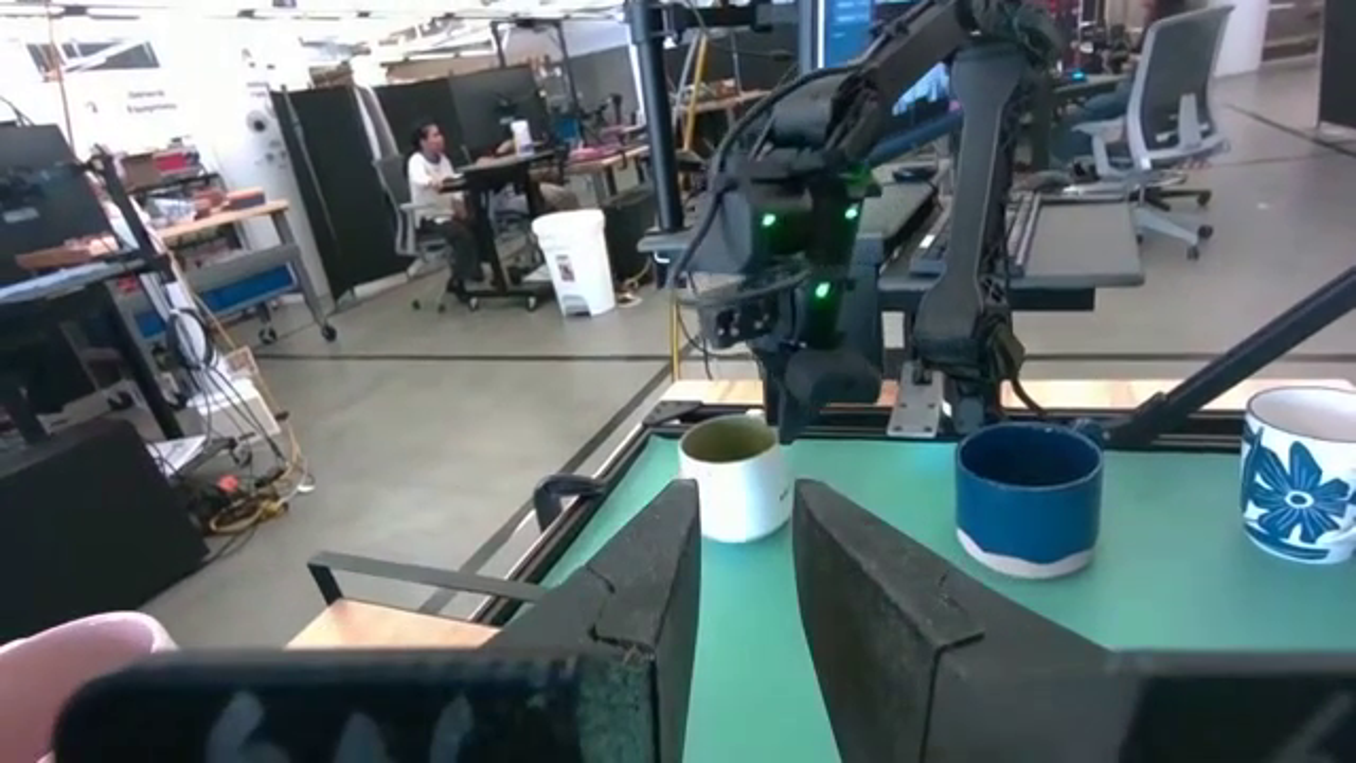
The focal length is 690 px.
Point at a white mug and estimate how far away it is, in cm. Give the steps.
Position in the image: (1297, 497)
Edge pixels: (1297, 388), (1297, 560)
Size in the image = 560 - 388 = 172 px
Physical size ≈ 12.3 cm
Depth = focal length × physical size / size in the image = 690 × 12.3 / 172 = 49.3 cm
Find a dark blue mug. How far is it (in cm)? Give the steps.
Position in the image: (1028, 465)
Edge pixels: (1029, 424), (1029, 577)
Size in the image = 577 - 424 = 153 px
Physical size ≈ 12.5 cm
Depth = focal length × physical size / size in the image = 690 × 12.5 / 153 = 56.4 cm
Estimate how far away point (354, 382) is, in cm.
409.3
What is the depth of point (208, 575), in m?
2.43
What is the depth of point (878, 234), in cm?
108.4
